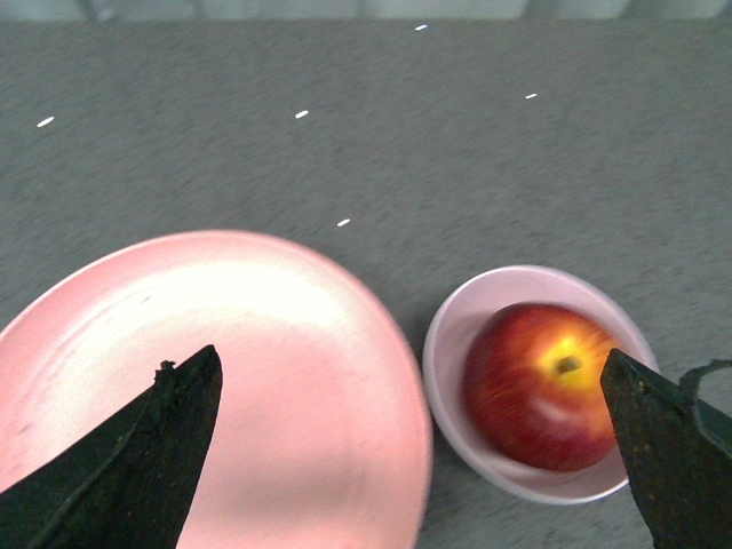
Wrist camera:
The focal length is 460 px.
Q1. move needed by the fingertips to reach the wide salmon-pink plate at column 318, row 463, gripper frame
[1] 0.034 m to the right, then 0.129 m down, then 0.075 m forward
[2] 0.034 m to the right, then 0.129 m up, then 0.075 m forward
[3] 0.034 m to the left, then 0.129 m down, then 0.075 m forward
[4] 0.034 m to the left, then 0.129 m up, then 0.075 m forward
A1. [3] 0.034 m to the left, then 0.129 m down, then 0.075 m forward

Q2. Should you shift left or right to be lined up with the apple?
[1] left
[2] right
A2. [2] right

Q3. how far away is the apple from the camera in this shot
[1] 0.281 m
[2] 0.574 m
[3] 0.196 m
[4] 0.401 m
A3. [3] 0.196 m

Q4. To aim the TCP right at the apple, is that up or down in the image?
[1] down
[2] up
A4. [1] down

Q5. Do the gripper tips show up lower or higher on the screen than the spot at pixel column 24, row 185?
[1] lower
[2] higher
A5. [1] lower

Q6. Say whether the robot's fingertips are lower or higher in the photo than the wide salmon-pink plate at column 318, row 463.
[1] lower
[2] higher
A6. [2] higher

